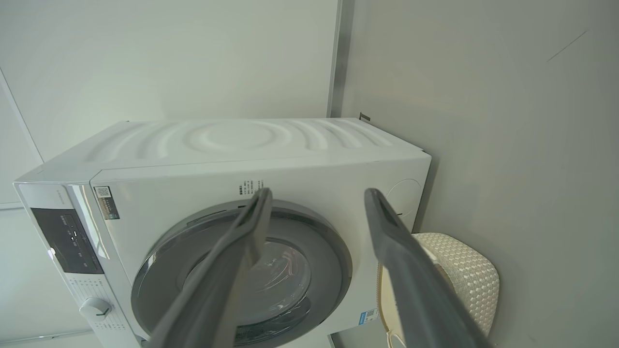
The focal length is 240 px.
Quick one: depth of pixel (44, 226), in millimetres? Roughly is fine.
Approx. 366mm
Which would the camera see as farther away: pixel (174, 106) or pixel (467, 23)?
Pixel (174, 106)
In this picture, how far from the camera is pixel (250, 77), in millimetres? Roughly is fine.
Approx. 831mm
